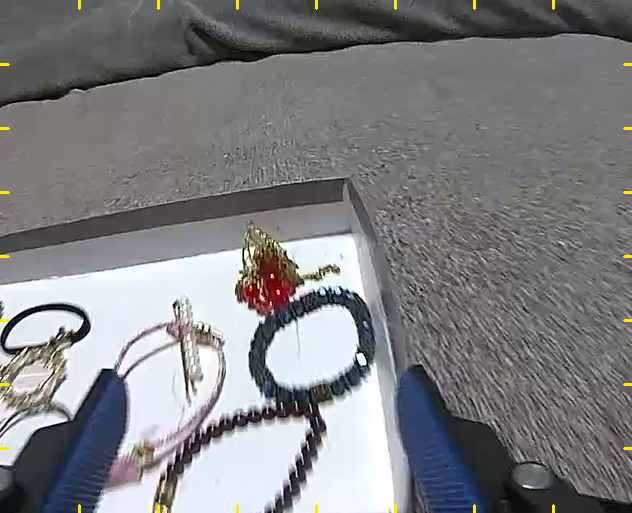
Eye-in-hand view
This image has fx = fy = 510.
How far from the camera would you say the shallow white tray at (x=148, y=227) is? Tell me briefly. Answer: Approximately 28.4 centimeters.
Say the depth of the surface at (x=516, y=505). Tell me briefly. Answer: The camera is 7.2 centimeters from the surface at (x=516, y=505).
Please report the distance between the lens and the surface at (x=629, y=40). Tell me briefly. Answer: Somewhere near 57.3 centimeters.
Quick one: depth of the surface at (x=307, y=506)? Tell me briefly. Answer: The camera is 16.1 centimeters from the surface at (x=307, y=506).
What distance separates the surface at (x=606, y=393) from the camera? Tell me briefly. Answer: About 17.4 centimeters from the camera.
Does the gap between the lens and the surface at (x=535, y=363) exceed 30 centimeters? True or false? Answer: False.
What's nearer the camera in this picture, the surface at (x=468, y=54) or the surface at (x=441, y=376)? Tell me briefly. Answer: That's the surface at (x=441, y=376).
